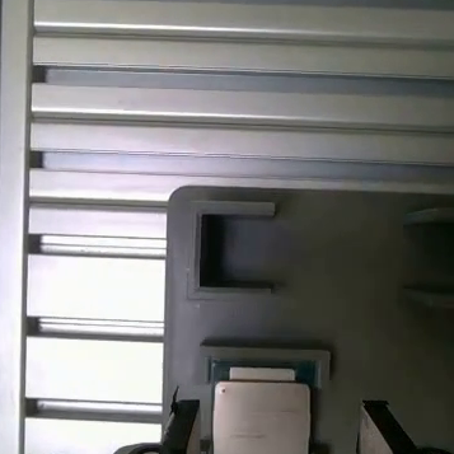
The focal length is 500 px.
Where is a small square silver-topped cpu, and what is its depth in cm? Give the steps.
Pixel: (261, 417)
Edge pixels: (213, 424), (309, 424)
Size in the image = 309 - 213 = 96 px
Physical size ≈ 4.2 cm
Depth = focal length * physical size / size in the image = 500 * 4.2 / 96 = 21.9 cm
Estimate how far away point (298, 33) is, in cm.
23.2
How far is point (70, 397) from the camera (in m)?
0.24
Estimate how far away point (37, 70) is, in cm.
23.5
